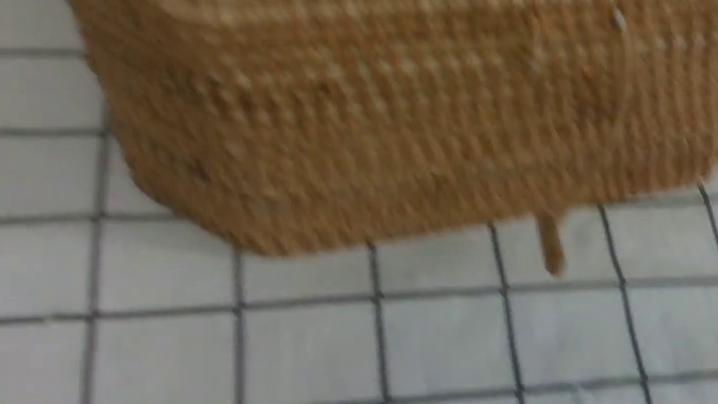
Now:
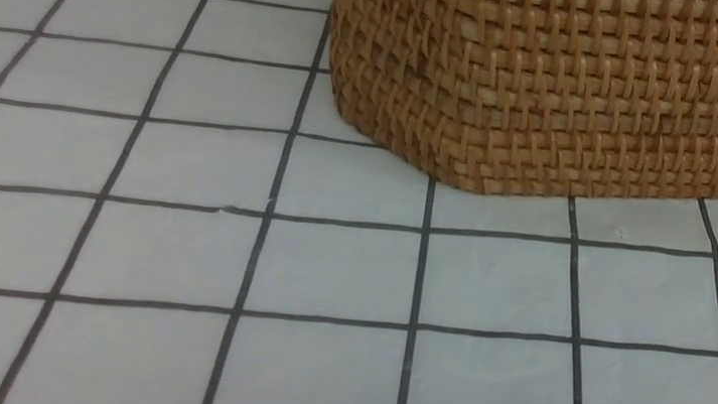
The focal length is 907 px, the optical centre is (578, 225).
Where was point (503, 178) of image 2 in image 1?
[302, 243]
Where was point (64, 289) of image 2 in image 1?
out of view
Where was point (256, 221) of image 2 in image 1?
[81, 325]
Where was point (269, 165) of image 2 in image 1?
[82, 260]
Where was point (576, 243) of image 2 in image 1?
[379, 298]
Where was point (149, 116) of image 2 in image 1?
out of view
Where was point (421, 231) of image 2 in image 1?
[234, 310]
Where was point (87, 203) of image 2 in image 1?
out of view
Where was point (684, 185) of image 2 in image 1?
[473, 221]
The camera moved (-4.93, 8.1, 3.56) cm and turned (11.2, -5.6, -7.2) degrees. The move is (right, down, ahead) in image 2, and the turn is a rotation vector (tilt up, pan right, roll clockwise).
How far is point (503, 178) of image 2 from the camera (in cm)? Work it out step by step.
Match in image 1: (302, 243)
Lens distortion: small
Without the rotation = (302, 243) rotated by (-11.2, 5.6, 7.2) degrees = (381, 391)
Disparity in y = 391 - 178 = 213 px
Pixels from centre = 391 - 225 = 166 px
Depth = (focal length × move down - pixels from centre × move ahead) / disparity = (907 × 8.1 - 166 × 3.56) / 213 = (7346.7 - 590.96) / 213 = 6755.74 / 213 = 31.7 cm
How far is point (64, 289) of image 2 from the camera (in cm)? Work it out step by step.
Match in image 1: out of view, so can't triangulate
Estimated depth ≈ 26.4 cm
